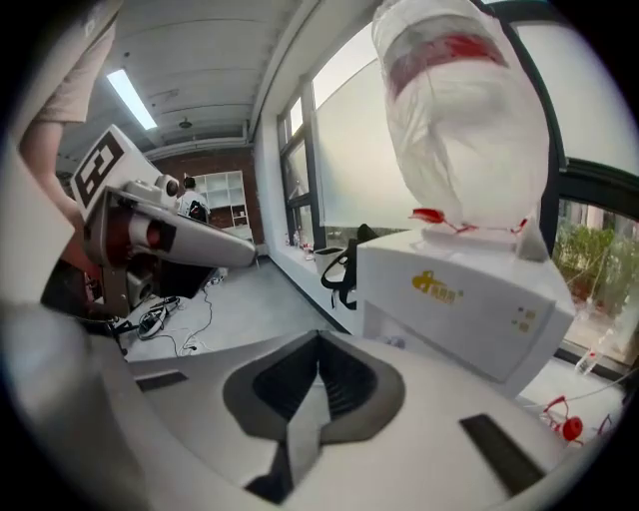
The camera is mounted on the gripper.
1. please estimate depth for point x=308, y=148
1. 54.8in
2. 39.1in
1. 54.8in
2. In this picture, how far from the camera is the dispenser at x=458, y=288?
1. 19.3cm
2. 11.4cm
2. 11.4cm
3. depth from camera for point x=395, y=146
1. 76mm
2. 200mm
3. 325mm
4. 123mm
2. 200mm
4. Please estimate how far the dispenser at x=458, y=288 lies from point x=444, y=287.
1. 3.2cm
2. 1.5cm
2. 1.5cm
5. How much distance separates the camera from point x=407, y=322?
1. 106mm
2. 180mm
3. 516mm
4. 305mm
2. 180mm
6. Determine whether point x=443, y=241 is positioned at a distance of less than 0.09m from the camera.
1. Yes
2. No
2. No
